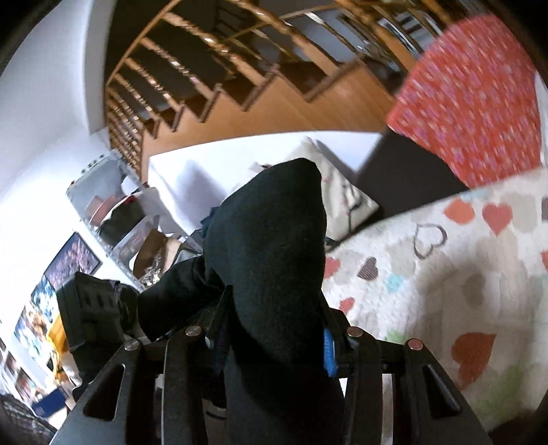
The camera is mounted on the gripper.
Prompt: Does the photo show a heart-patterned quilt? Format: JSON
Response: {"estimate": true}

